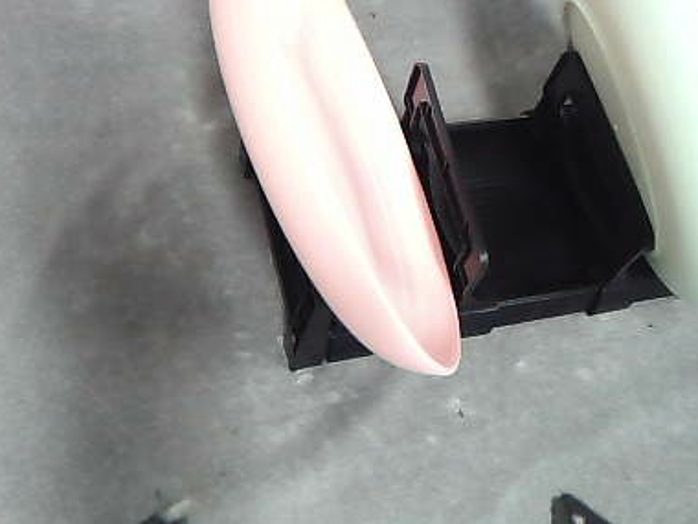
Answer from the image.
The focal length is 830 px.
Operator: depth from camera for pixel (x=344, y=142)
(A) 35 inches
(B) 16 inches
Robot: B
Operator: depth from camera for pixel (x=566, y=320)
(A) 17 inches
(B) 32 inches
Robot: A
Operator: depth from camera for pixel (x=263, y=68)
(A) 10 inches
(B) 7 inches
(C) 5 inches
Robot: A
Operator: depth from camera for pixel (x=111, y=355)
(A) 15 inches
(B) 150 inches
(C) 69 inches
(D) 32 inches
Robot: A
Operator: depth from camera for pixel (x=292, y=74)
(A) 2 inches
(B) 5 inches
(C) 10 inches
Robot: C
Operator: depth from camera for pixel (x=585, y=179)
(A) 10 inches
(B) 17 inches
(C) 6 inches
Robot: B
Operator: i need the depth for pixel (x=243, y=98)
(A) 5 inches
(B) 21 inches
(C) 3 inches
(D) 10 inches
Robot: D
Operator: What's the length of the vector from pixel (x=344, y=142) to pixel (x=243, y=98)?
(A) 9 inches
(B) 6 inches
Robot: B
